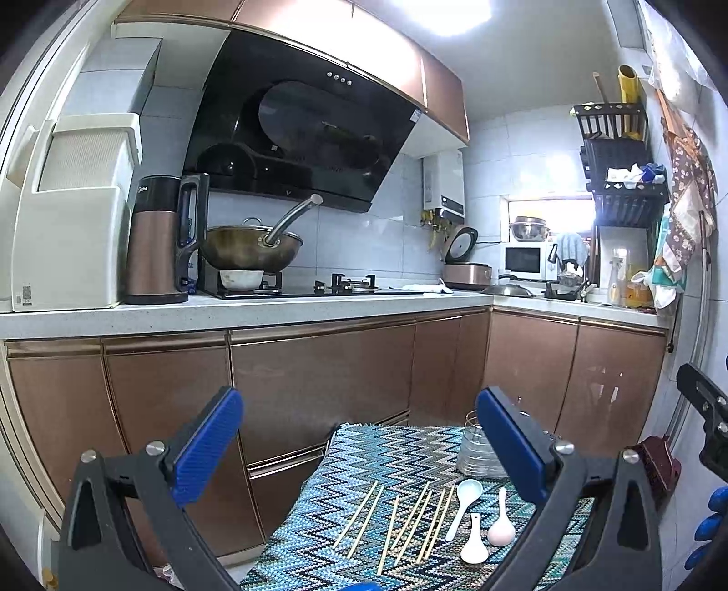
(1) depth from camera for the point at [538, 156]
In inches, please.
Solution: Its depth is about 55.2 in.
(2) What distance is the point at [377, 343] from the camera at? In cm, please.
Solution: Looks like 75.2 cm.
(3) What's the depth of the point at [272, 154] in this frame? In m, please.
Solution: That's 0.876 m.
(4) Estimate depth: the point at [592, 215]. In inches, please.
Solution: About 48.6 in.
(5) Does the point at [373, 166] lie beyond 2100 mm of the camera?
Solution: No.
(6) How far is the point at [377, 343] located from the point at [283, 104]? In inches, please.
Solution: It comes to 31.6 in.
